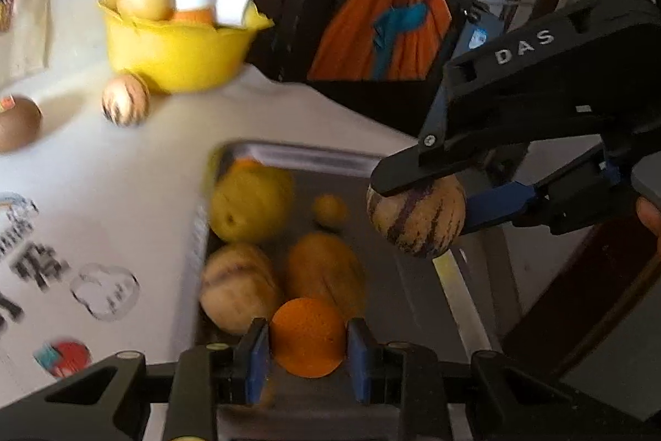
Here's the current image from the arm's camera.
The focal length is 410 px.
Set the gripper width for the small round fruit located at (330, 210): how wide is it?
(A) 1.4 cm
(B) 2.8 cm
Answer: B
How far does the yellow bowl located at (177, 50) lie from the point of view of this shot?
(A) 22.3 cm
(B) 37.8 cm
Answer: B
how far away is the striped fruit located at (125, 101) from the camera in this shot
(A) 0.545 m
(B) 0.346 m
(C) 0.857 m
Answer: B
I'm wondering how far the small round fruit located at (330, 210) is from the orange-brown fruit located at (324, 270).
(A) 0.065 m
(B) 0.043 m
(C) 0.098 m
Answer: C
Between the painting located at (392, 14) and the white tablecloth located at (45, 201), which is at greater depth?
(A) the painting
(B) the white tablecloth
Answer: A
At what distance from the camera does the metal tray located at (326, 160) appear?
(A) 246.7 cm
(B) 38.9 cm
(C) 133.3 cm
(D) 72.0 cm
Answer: B
